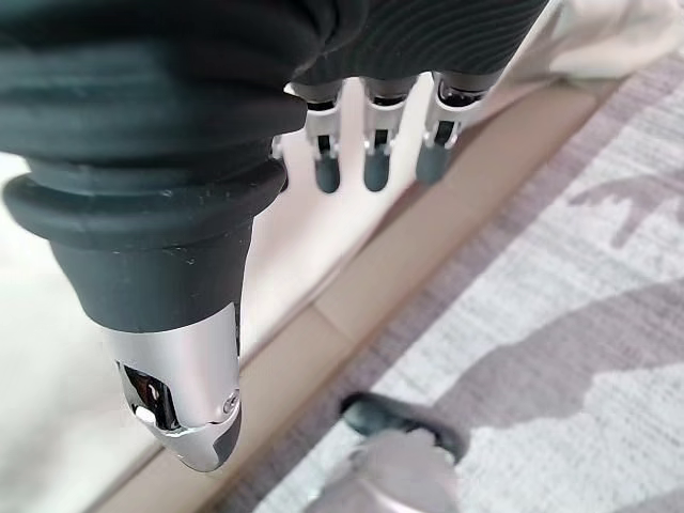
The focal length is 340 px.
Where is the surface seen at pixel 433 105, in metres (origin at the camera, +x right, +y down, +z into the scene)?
(0.042, -0.066, 0.132)

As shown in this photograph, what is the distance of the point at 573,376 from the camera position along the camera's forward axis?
0.55m

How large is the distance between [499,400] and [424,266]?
12.63 inches

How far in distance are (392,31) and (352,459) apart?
0.32 meters

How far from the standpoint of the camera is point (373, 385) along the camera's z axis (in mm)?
595

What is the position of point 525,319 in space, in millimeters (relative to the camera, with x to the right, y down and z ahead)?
(347, 80, 590)

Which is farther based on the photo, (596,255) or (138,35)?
(596,255)

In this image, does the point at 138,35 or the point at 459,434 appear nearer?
the point at 138,35

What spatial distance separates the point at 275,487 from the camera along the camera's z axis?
0.57 metres

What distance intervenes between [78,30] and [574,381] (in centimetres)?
70.0

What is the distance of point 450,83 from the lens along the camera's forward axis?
0.359 ft

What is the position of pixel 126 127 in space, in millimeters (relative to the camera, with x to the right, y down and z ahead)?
(-24, -18, 41)

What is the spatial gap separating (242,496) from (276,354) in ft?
1.19

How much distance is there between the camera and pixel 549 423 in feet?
1.76

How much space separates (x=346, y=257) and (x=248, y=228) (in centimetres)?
30.9

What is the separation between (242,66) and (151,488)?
438 millimetres

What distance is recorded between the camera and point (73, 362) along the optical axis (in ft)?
0.87

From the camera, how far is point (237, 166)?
0.06 metres

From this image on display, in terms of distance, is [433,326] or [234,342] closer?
[234,342]

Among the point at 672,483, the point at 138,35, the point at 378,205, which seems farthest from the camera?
the point at 672,483

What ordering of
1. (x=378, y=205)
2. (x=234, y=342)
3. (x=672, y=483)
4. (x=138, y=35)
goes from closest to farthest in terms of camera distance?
1. (x=138, y=35)
2. (x=234, y=342)
3. (x=378, y=205)
4. (x=672, y=483)

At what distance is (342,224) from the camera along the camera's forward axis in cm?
33.8

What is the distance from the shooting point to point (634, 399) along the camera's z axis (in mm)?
529
